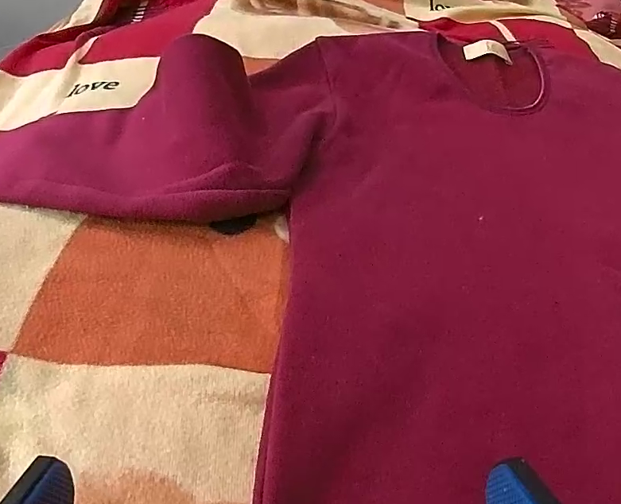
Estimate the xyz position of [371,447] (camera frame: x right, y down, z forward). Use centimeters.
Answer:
(2.4, 7.3, 17.2)

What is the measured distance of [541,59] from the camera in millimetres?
416

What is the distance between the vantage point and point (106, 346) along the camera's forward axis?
20.9cm

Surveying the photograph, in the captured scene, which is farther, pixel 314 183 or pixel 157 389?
pixel 314 183

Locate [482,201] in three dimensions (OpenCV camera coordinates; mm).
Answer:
(108, -34, 294)

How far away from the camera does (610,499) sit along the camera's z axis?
148 millimetres

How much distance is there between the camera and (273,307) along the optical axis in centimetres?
23.5

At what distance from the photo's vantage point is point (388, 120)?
368mm

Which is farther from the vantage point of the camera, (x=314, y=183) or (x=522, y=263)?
(x=314, y=183)

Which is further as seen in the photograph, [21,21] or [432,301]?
[21,21]

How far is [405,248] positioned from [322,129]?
0.122 meters

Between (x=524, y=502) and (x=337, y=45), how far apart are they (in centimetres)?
39.7

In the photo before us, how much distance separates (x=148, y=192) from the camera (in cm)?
27.3

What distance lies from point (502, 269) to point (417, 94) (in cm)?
20.6

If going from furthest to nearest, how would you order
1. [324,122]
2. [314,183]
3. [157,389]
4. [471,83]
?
1. [471,83]
2. [324,122]
3. [314,183]
4. [157,389]

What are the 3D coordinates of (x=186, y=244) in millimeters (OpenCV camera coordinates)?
(-68, -5, 266)

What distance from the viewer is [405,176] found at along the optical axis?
310 millimetres

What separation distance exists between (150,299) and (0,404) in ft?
0.297

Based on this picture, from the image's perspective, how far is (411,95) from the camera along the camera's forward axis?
39.7 centimetres

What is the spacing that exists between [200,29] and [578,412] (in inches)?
18.14

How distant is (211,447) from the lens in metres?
0.177

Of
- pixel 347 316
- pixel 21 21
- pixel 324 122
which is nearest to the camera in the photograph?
pixel 347 316

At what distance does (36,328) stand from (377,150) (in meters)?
0.243
